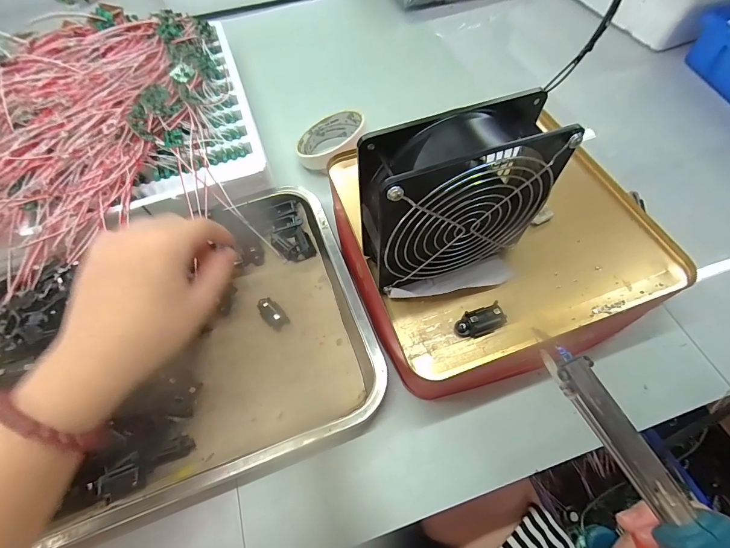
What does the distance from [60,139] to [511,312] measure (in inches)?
17.88

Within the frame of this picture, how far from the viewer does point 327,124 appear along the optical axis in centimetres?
44.7

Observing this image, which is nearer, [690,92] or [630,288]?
[630,288]

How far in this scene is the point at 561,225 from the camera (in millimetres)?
299

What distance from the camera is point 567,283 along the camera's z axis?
0.271m

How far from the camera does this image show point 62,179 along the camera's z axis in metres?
0.347

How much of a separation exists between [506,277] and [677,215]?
0.518 metres

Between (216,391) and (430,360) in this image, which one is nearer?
(430,360)

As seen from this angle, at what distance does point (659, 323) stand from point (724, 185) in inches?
13.33

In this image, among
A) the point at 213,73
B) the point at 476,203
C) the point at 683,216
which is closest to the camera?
the point at 476,203

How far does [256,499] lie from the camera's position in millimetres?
270

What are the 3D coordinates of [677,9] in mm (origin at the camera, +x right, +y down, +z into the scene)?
(407, -345, 458)

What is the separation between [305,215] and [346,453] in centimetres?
23.7

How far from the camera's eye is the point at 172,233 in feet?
0.716

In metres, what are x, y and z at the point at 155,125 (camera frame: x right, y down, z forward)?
(-0.225, -0.159, 0.376)

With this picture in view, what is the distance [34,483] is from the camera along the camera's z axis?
0.195 meters

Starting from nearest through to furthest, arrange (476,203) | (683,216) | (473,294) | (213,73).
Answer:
(476,203) → (473,294) → (213,73) → (683,216)

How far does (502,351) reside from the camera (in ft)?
0.819

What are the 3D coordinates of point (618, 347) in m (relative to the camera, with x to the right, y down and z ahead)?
(0.221, 0.064, 0.307)

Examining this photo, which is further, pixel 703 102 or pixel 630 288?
pixel 703 102

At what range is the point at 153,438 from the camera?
0.916 ft

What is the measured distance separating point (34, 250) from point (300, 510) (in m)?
0.336

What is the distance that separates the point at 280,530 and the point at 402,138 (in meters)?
0.293
